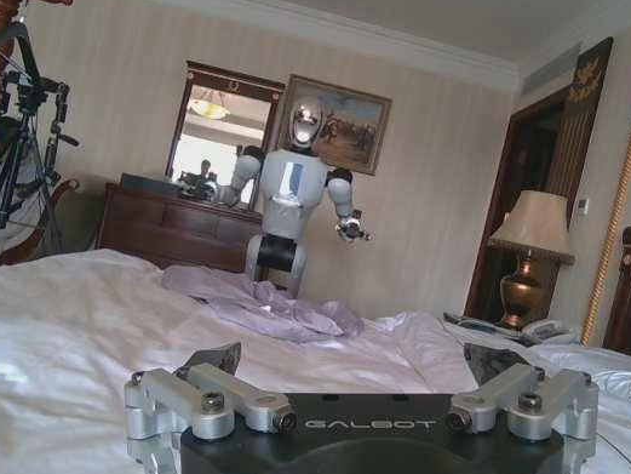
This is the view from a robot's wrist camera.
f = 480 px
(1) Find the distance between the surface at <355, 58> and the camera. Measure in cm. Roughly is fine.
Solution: 367
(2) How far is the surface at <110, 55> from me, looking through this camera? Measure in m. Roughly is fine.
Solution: 3.61
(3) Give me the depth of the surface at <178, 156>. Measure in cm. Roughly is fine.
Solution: 359
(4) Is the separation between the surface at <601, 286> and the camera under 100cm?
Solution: nope
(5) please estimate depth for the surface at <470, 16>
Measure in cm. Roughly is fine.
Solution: 317
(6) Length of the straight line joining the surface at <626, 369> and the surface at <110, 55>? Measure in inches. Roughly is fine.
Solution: 148
